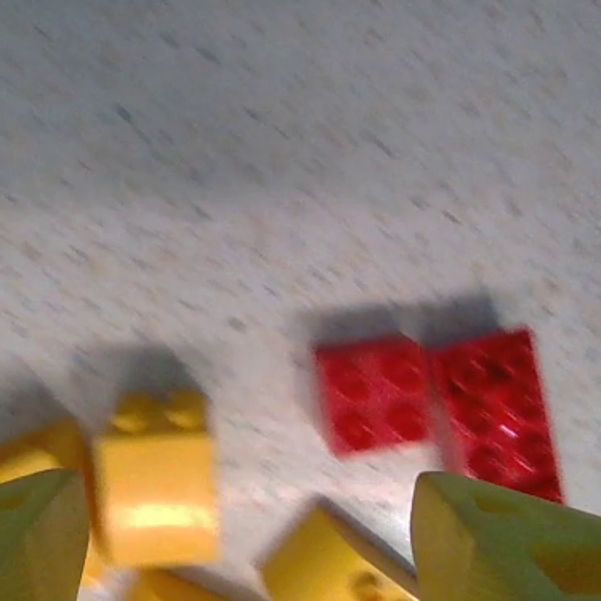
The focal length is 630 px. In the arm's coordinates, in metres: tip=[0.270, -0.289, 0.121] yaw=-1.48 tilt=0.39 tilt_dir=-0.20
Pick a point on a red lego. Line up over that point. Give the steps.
Red lego: pixel (372, 382)
Going straight down, the gripper lands at: (210, 349)
Error right in the picture: about 0.048 m
Error up in the picture: about -0.007 m
Picture right, in the arm's axes = (cos(yaw), sin(yaw)) = (cos(-1.48), sin(-1.48)) = (0.091, -0.996)
Picture up, in the arm's axes = (-sin(yaw), cos(yaw)) = (0.996, 0.091)
Move = error right * picture right + error up * picture up = 0.048 * (0.091, -0.996) + (-0.007) * (0.996, 0.091) = (-0.003, -0.048) m
New position = tip + move = (0.270, -0.289) + (-0.003, -0.048) = (0.267, -0.337) m
Length of the move = sqrt((-0.003)^2 + (-0.048)^2) = 0.048 m
Lined up to begin with (within 0.02 m)? 0.048 >= 0.02, so no
